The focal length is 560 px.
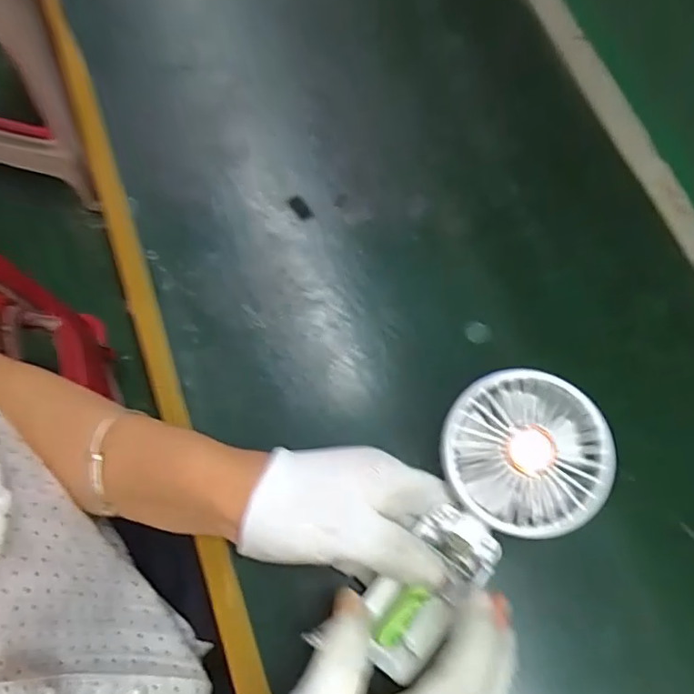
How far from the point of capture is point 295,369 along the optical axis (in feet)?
1.287

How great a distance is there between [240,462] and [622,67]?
62.3 centimetres

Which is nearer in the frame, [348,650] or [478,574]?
[348,650]

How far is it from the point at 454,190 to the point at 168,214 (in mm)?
221

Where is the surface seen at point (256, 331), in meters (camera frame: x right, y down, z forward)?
(-0.063, -0.009, 0.405)

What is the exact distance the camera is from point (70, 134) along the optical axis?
3.574 ft

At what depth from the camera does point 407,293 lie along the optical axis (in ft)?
1.355

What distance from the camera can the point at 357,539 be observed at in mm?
275

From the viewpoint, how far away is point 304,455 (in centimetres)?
30.7

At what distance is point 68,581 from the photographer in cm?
30.1

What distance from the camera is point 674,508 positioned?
1.111 ft

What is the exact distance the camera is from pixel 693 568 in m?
0.327

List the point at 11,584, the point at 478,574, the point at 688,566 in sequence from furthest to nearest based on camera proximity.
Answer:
the point at 688,566 → the point at 478,574 → the point at 11,584

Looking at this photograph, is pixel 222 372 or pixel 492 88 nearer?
pixel 222 372

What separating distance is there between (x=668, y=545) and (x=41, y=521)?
14.63 inches

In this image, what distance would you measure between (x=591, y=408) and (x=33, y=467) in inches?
12.22

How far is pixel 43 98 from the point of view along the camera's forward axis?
3.403ft

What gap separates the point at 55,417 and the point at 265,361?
0.134 m

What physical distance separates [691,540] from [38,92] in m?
1.155

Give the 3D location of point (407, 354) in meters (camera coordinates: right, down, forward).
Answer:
(0.044, 0.007, 0.395)

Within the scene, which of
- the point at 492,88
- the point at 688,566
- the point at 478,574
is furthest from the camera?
the point at 492,88

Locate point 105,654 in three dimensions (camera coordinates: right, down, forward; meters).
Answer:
(-0.150, 0.193, 0.339)

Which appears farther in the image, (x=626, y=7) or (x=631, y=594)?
(x=626, y=7)
